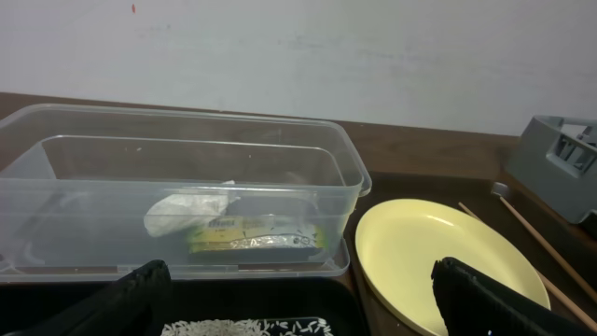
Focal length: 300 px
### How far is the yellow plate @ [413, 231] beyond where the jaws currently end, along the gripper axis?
217mm

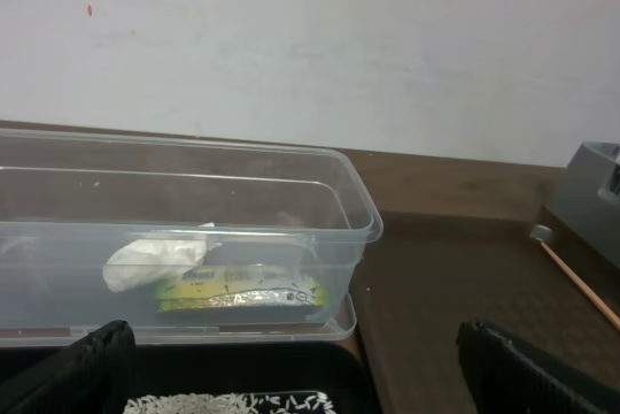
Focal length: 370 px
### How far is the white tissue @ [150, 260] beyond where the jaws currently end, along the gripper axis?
134mm

